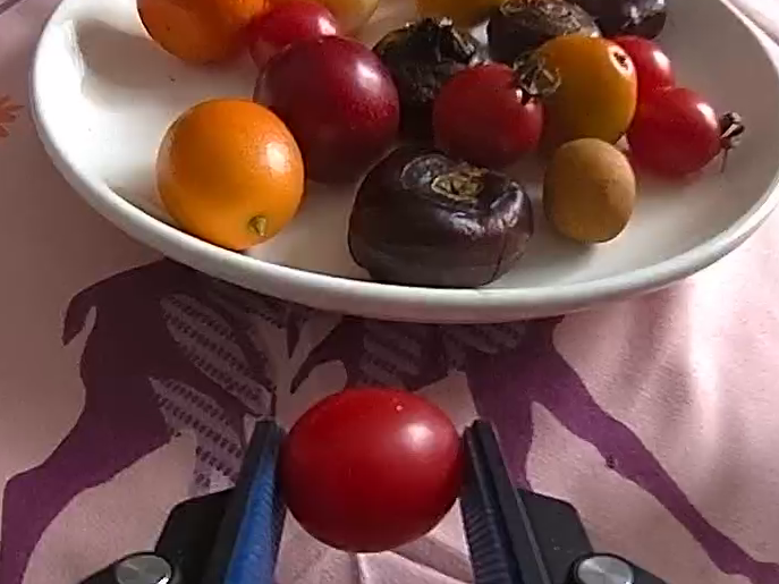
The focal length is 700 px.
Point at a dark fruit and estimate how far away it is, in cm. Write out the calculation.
Pixel: (434, 218)
Opposite edges: (352, 208), (531, 233)
Apparent size = sqrt((531 - 352)^2 + (233 - 208)^2) = 181 px
Real size ≈ 4.3 cm
Depth = focal length * real size / apparent size = 700 * 4.3 / 181 = 16.6 cm
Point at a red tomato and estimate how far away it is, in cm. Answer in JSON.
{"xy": [371, 464], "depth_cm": 10.7}
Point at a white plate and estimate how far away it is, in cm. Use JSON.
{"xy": [107, 90], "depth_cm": 21.8}
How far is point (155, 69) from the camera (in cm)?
23.5
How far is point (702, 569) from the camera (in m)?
0.134
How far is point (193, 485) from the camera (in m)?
0.147
